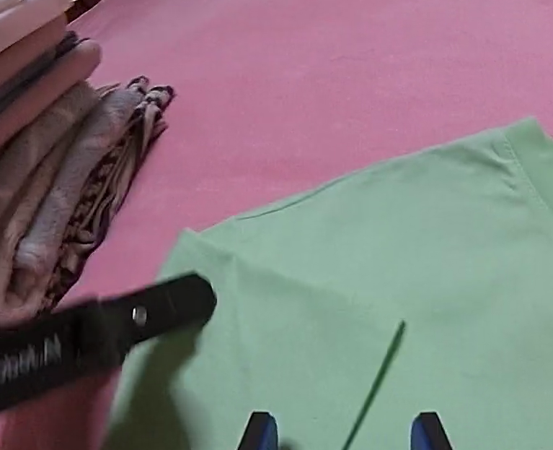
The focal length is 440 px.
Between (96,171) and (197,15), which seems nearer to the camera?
(96,171)

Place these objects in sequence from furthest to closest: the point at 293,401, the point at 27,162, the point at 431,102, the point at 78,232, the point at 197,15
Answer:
the point at 197,15 → the point at 78,232 → the point at 27,162 → the point at 431,102 → the point at 293,401

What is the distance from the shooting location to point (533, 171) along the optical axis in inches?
6.24

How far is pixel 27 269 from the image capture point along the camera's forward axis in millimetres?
264

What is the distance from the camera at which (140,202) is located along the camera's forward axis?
1.013ft

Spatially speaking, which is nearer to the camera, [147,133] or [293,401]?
[293,401]

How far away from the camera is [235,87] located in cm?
36.8

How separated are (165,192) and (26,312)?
12.4cm

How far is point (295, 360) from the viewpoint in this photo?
152 mm

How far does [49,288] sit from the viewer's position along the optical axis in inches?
11.04

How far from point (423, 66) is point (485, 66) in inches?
1.60

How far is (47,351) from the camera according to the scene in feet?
0.313

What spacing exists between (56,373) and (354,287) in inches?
4.29

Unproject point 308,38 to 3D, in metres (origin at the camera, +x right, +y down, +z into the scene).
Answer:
(0.023, -0.170, 0.379)

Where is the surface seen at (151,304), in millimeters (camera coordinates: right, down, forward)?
(-39, 23, 132)

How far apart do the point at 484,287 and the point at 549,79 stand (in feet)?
0.495

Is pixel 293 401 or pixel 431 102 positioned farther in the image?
pixel 431 102

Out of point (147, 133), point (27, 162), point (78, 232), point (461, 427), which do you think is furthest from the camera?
point (147, 133)

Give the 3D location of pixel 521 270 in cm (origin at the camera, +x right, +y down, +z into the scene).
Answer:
(8.5, 1.3, 13.8)

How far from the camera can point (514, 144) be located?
167 millimetres

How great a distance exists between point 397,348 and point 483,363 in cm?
3.0

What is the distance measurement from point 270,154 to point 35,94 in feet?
0.569

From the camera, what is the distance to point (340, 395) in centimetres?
13.7
